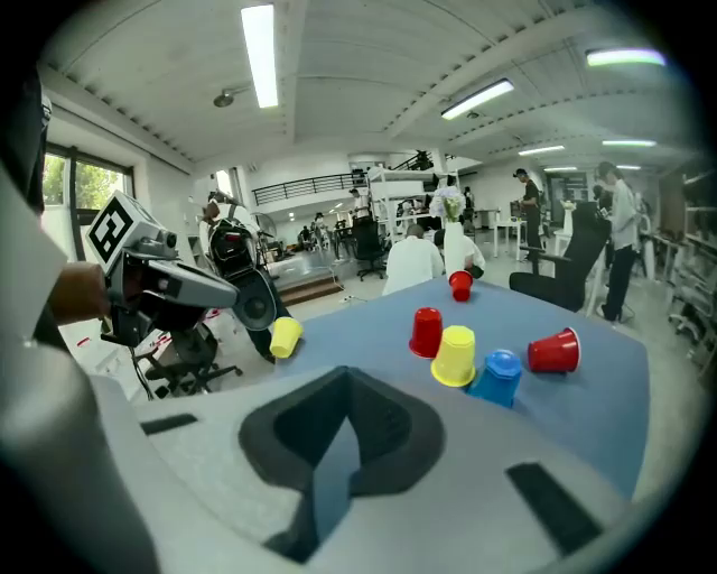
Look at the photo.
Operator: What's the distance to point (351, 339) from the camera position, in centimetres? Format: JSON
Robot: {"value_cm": 39.4}
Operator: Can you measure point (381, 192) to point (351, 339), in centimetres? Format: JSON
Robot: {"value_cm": 330.2}
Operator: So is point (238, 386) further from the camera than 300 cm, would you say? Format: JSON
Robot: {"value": false}
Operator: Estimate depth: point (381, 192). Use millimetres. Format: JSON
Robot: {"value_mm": 2988}
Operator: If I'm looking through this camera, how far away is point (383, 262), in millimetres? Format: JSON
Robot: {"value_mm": 3556}
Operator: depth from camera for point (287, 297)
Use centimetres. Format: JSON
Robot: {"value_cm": 273.7}
